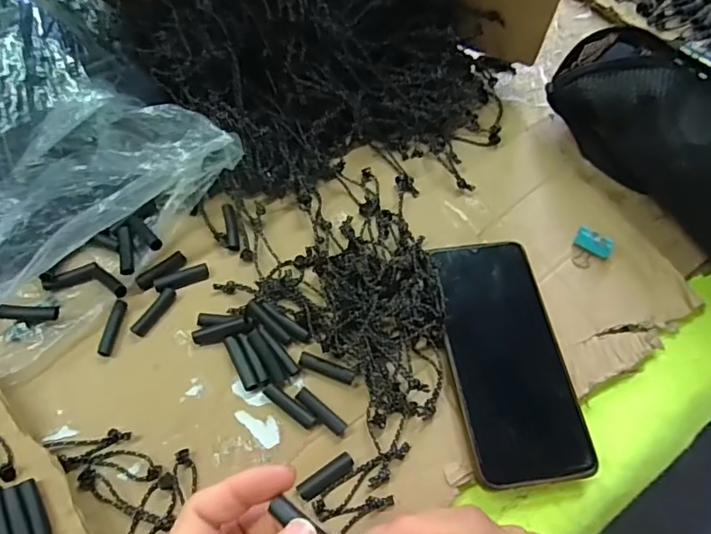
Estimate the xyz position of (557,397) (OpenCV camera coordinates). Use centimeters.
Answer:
(12.9, 8.3, 34.2)

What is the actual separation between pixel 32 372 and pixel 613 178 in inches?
17.96

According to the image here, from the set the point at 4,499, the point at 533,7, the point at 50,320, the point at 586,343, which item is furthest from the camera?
the point at 533,7

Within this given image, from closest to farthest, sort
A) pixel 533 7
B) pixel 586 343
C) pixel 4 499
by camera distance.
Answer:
1. pixel 4 499
2. pixel 586 343
3. pixel 533 7

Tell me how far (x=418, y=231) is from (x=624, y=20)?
0.337 metres

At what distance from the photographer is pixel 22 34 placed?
1.047ft

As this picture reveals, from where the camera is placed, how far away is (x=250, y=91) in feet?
1.346

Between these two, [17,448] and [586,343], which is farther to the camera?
[586,343]

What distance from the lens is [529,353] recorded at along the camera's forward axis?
0.354m

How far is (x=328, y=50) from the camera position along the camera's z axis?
1.301ft

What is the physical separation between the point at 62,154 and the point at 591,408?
1.307 feet

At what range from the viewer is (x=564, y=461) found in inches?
12.70

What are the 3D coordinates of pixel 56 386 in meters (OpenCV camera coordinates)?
(-0.190, 0.076, 0.325)

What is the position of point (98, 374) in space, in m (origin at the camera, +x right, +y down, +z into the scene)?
(-0.165, 0.069, 0.330)

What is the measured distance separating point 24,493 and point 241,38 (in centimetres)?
33.1

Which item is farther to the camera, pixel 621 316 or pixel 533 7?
pixel 533 7

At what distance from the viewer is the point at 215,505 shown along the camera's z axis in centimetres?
20.9

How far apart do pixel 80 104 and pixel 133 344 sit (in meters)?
0.159

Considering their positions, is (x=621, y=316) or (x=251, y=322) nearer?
(x=251, y=322)

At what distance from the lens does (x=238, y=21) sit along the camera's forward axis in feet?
1.278

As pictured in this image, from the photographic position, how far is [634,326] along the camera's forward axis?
0.381 m

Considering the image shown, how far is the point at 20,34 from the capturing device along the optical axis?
31.8cm

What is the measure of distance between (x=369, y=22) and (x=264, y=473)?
0.341 m
